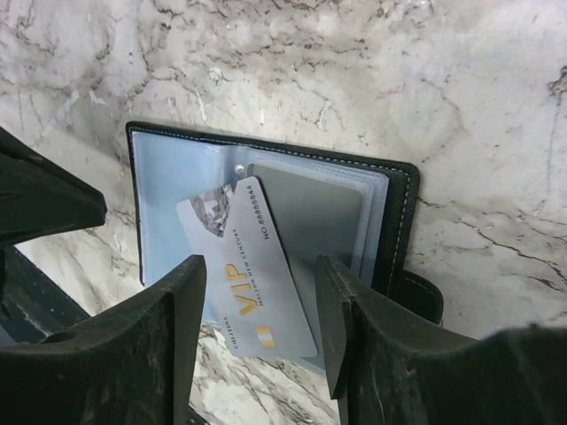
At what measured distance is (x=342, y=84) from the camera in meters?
0.146

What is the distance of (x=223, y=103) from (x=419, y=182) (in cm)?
9.5

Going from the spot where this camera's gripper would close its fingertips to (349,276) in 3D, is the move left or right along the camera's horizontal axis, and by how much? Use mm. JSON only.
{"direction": "right", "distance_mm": 28}

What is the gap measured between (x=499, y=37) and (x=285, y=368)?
0.563 feet

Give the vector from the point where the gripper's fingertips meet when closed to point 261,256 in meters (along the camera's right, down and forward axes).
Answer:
(-0.001, 0.000, 0.024)

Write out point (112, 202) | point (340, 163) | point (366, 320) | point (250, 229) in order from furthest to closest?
point (112, 202), point (250, 229), point (340, 163), point (366, 320)

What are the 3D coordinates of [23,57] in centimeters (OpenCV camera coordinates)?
(-18.1, -10.8, 26.3)

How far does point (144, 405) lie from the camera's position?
7.7cm

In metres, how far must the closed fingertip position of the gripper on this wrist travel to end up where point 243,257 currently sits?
0.031

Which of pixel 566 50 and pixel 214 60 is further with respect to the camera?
pixel 214 60

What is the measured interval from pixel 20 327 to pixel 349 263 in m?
0.399

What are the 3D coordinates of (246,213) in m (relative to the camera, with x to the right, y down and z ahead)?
(-0.016, 0.001, 0.171)

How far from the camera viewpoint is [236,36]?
16.6 centimetres

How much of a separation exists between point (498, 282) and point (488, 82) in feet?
0.220

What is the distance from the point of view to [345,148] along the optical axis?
152 millimetres

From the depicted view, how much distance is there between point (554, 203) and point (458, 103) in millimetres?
43

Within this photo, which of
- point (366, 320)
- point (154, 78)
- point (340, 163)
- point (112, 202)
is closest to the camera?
point (366, 320)

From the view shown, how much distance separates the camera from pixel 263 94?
16.6cm

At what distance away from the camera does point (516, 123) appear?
0.391 ft

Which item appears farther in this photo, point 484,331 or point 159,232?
point 159,232

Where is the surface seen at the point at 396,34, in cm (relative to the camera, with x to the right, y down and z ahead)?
(3.9, -6.1, 13.1)

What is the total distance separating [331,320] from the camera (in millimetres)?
114

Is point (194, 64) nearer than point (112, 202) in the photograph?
Yes

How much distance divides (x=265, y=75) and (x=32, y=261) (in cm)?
30.1

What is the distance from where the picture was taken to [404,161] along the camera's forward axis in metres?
0.141

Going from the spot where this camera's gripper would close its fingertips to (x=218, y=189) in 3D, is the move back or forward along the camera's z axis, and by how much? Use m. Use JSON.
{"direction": "forward", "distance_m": 0.028}

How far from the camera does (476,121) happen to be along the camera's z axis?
12.5 centimetres
